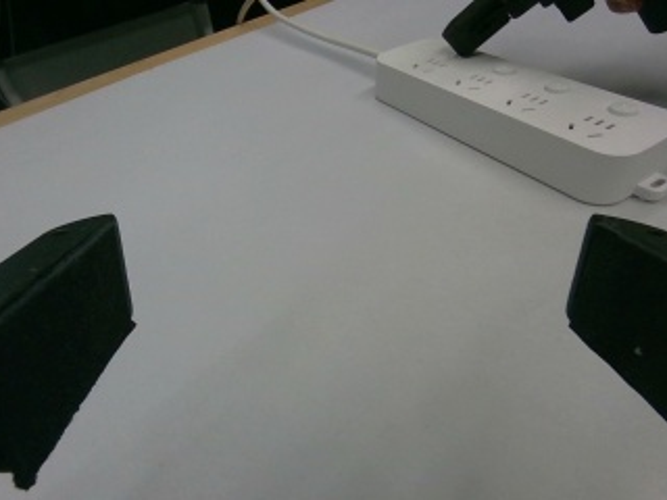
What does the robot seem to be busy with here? Pressing or handling a power strip
Quick one: the power strip at <532, 115> or the surface at <499, 409>, which is farther out from the camera? power strip at <532, 115>
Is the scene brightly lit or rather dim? Rather dim
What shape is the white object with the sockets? It is a long rectangular block with rounded corners.
What is the distance between the camera and the surface at <253, 348> in cm? 19.6
From this vantage point, how far off is the surface at <563, 294> in cm? 20.6
Estimate the real-world distance between the power strip at <532, 115> and the surface at <253, 348>. Measure in cm. 20.5
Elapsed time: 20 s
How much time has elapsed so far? 20 s
